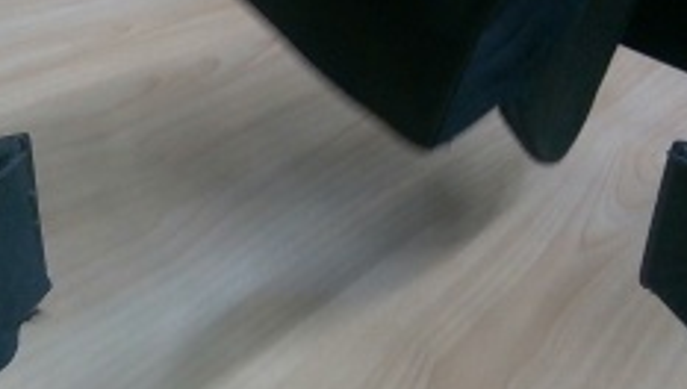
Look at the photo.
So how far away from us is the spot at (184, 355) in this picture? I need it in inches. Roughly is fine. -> around 9 in
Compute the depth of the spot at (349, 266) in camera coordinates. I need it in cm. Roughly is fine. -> around 27 cm
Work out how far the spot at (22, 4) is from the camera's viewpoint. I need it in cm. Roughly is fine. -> around 39 cm
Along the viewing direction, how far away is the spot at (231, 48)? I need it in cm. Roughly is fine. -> around 39 cm
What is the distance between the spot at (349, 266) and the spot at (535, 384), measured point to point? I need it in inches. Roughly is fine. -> around 3 in
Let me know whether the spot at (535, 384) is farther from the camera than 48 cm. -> no
